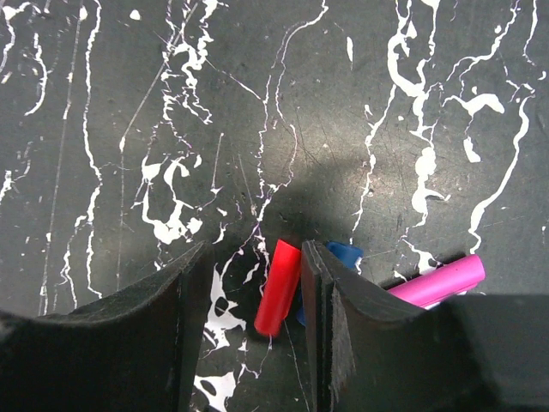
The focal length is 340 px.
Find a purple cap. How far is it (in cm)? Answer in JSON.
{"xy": [437, 279], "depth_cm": 14.2}
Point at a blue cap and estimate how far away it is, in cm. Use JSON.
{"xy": [345, 252], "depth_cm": 14.7}
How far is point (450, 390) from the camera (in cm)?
4.1
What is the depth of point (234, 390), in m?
0.17
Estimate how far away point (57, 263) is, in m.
0.17
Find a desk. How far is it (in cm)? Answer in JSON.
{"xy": [129, 103], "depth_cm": 16.2}
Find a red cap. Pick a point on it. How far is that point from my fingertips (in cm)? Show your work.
Where the fingertips would meet: pixel (256, 247), depth ≈ 14.9 cm
Red cap: pixel (278, 287), depth ≈ 14.9 cm
Forward = object depth − fingertip depth = 14.9 − 14.9 = 0.0 cm
Right of the fingertips ≈ 1.0 cm
Down from the fingertips ≈ 1.8 cm
Total distance = √(forward² + right² + down²) = √(0.0² + 1.0² + 1.8²) = 2.1 cm
